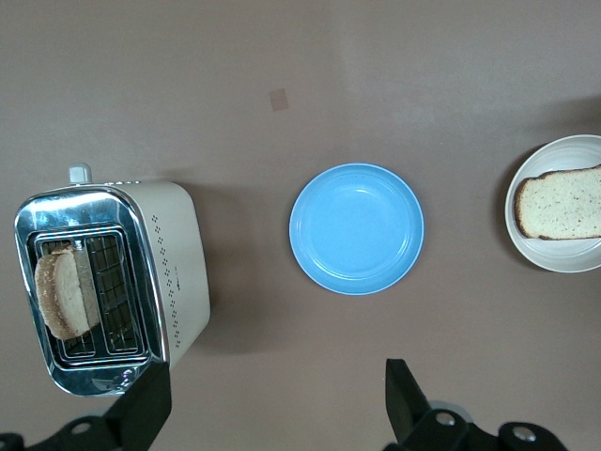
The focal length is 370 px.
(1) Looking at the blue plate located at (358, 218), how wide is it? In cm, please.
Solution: about 20.1 centimetres
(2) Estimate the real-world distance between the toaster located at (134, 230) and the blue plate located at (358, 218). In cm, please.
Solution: about 31.1 centimetres
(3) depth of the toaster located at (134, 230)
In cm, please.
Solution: about 39.6 centimetres
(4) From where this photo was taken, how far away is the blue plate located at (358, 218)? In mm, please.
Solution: about 554 millimetres
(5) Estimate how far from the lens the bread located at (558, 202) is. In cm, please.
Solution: about 52.3 centimetres
